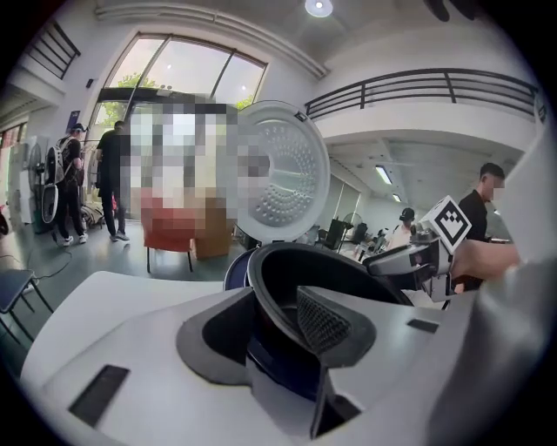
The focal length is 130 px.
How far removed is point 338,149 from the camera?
112.07 inches

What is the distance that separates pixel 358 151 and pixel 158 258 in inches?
166.43

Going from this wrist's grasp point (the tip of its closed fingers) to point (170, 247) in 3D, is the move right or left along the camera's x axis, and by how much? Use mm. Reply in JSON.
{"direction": "left", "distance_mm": 1127}

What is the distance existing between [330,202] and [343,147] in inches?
81.04

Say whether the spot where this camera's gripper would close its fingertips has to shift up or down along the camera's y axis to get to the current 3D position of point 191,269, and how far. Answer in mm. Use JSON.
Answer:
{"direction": "down", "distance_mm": 500}

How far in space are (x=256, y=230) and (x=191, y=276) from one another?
4.920 ft

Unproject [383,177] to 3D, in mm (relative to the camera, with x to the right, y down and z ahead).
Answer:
(2750, -1146, 2651)

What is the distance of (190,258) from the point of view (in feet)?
4.448

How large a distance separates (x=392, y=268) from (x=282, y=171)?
24.8cm

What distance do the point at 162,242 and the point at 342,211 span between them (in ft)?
18.064

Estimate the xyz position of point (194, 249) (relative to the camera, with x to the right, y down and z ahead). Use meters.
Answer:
(-1.080, 0.365, 1.611)

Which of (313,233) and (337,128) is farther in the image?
(313,233)

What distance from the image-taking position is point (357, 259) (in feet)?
5.433

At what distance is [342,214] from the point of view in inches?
196.29

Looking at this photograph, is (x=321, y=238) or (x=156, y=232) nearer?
(x=156, y=232)

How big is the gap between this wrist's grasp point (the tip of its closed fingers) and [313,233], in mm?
3657

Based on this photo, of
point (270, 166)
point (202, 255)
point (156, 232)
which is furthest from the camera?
point (202, 255)

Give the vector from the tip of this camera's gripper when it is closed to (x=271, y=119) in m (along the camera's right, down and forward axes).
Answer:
(-0.013, -0.231, 0.083)

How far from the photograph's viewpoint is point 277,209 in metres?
0.253

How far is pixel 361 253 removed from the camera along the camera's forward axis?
161.2cm

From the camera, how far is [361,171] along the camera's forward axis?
11.952ft

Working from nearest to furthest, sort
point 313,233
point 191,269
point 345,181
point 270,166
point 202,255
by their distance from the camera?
point 270,166, point 191,269, point 202,255, point 313,233, point 345,181

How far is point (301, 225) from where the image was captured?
0.289 m

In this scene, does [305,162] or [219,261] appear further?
[219,261]

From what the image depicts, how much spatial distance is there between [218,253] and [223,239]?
0.761 ft

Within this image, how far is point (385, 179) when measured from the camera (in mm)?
2687

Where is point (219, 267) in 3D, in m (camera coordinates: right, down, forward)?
(-0.708, 0.590, 1.595)
